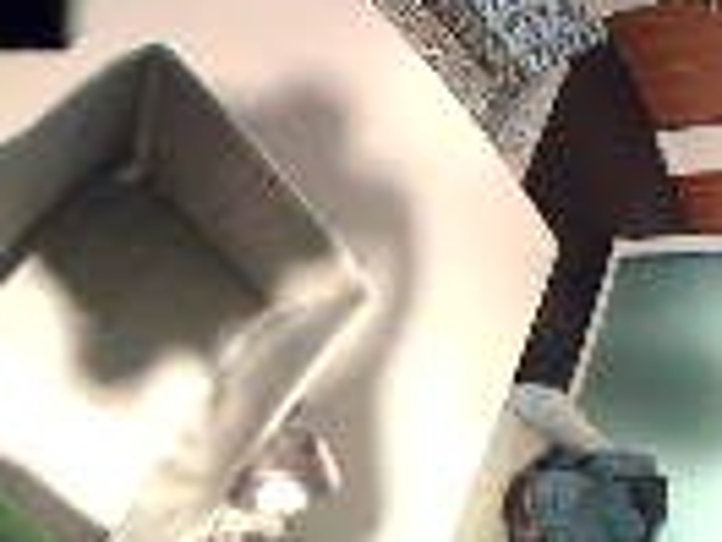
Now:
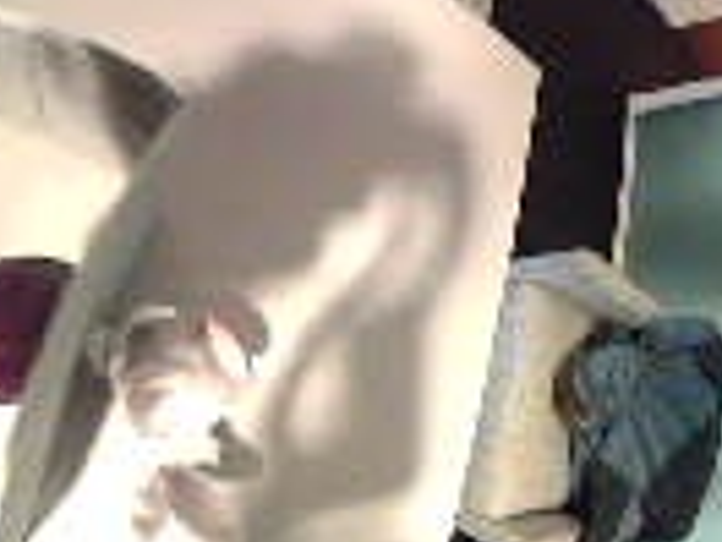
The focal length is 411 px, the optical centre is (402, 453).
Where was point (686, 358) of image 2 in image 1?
[623, 488]
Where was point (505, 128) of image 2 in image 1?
[523, 297]
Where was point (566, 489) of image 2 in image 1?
out of view
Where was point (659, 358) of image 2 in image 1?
[599, 485]
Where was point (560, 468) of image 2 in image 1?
out of view
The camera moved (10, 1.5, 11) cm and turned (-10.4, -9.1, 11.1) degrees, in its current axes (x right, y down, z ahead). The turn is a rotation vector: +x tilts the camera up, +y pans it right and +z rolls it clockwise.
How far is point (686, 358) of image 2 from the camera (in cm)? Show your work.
Match in image 1: (623, 488)
Lens distortion: too large to triangulate
Depth ≈ 111.3 cm
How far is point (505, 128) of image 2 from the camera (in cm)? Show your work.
Match in image 1: (523, 297)
Lens distortion: too large to triangulate
Depth ≈ 45.8 cm
